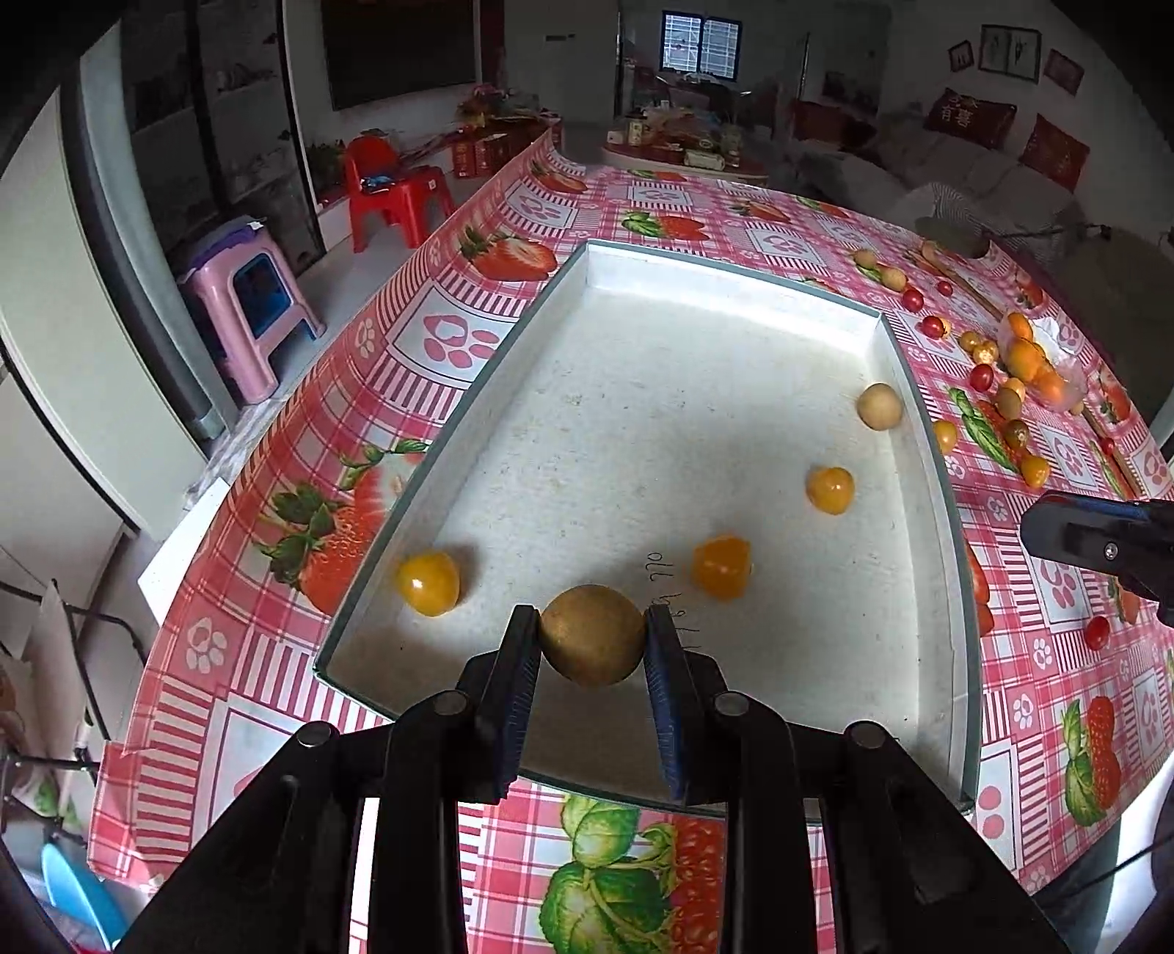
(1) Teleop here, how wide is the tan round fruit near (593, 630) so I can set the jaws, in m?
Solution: 0.026 metres wide.
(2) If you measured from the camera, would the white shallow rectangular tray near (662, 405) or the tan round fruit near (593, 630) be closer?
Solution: The tan round fruit, by the look of it.
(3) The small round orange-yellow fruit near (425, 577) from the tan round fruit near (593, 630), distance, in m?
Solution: The distance is about 0.064 metres.
